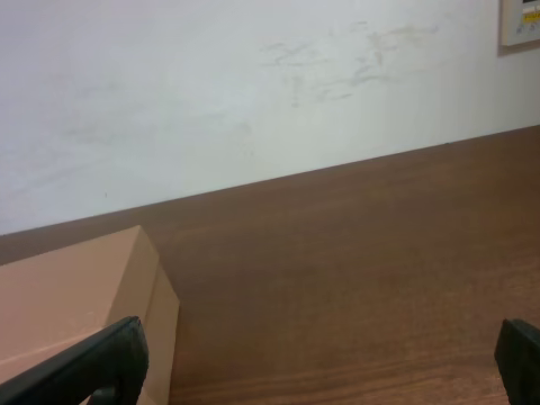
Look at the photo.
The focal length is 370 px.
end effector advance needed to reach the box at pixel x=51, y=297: 13.7 centimetres
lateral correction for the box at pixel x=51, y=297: left
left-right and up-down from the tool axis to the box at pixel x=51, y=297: 20.0 centimetres to the left, 10.2 centimetres down
